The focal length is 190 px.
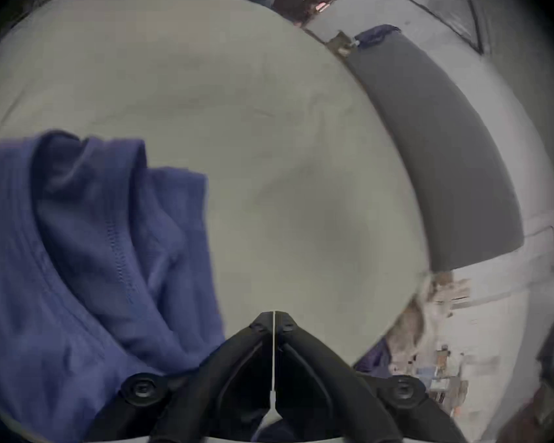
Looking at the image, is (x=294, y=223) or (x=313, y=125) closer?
(x=294, y=223)

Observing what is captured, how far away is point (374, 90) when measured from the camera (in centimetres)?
81.6

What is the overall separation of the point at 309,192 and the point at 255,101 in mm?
134

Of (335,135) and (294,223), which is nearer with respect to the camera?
(294,223)

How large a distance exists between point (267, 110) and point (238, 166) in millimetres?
106

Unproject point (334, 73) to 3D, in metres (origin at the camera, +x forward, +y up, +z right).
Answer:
(0.554, 0.579, 0.223)

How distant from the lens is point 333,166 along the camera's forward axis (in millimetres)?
279

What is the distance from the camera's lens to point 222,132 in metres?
0.16

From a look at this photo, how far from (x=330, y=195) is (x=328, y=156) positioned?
7.3 centimetres

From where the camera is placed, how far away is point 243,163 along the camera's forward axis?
0.17 m

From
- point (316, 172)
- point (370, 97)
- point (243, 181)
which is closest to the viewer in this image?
point (243, 181)

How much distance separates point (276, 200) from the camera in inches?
7.25

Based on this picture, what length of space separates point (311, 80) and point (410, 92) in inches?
29.88

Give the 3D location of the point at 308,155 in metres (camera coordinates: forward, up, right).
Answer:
(0.237, 0.088, 0.041)

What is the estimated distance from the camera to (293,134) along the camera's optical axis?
229 millimetres

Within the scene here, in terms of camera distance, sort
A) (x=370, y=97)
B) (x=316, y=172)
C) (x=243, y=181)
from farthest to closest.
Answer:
1. (x=370, y=97)
2. (x=316, y=172)
3. (x=243, y=181)

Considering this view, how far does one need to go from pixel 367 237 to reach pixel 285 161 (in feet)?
0.63

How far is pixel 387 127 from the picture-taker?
79.5 centimetres

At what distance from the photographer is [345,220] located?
0.26 meters

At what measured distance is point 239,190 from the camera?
159mm

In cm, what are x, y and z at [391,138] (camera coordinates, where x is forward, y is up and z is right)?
(78.6, 43.2, 58.5)

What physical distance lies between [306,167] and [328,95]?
31.5cm

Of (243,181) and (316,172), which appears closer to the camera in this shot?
(243,181)
